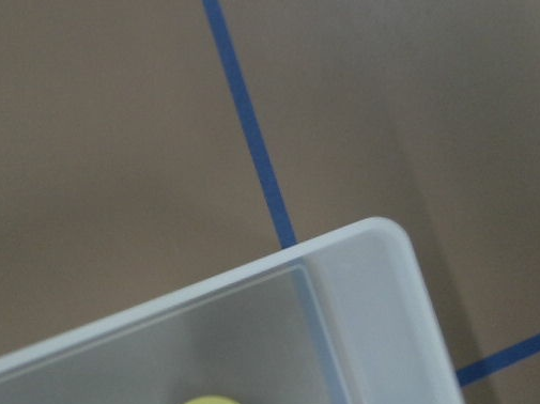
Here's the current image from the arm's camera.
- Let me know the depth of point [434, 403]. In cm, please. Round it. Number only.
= 21
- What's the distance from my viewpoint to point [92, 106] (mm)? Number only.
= 278
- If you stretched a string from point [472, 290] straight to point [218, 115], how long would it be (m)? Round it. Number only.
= 0.19
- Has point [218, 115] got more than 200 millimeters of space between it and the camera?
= yes
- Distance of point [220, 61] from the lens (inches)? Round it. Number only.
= 12
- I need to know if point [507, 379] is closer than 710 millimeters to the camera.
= yes
